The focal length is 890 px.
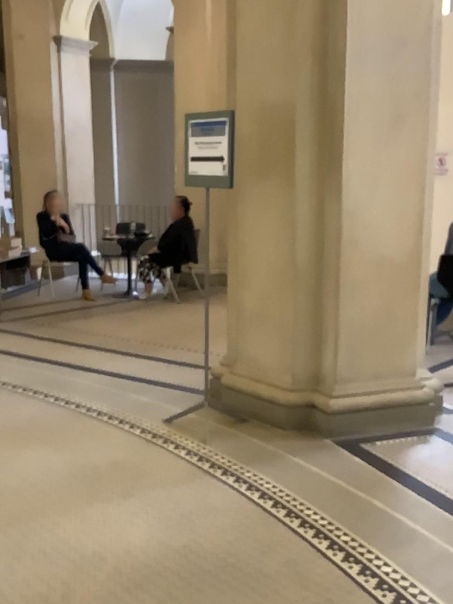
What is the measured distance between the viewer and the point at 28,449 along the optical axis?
4.74m

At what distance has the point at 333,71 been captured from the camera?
4.95m

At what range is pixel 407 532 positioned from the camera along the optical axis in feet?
12.2

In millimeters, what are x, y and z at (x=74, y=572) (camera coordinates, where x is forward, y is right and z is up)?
(3326, -587, -1043)

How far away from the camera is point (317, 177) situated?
506 cm

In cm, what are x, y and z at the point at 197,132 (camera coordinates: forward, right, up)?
(500, -16, 93)

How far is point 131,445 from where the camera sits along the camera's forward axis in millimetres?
4829

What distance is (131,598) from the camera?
10.3 feet

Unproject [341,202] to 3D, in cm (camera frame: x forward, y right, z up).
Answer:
(492, 63, 54)

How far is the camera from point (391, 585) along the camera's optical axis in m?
3.24

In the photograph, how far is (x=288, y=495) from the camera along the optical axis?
4150 mm

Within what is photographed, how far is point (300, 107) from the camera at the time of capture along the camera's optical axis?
16.7 ft
